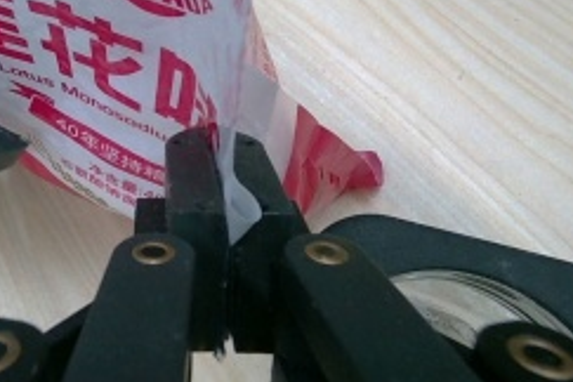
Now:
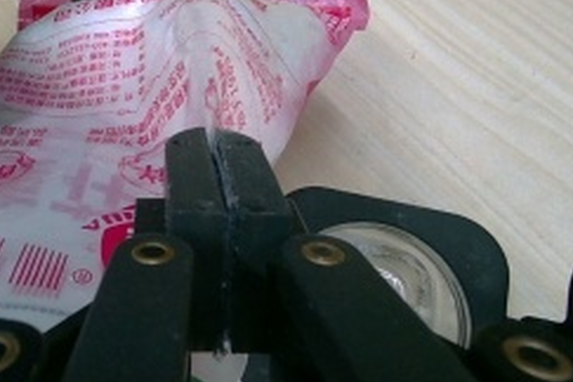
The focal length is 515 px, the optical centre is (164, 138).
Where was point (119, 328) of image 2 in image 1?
on the gripper
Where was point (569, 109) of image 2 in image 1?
out of view
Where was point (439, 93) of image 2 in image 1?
[494, 120]
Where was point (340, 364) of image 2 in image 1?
on the gripper
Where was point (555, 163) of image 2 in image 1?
out of view
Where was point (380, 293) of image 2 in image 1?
on the gripper
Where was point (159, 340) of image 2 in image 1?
on the gripper
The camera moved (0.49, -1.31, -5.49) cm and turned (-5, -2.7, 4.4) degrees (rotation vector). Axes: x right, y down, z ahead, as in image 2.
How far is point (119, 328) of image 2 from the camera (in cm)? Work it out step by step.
In image 1: it moves with the camera, so can't triangulate
Depth ≈ 5.7 cm
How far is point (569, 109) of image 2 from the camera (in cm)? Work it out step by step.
In image 1: out of view, so can't triangulate
Depth ≈ 23.6 cm
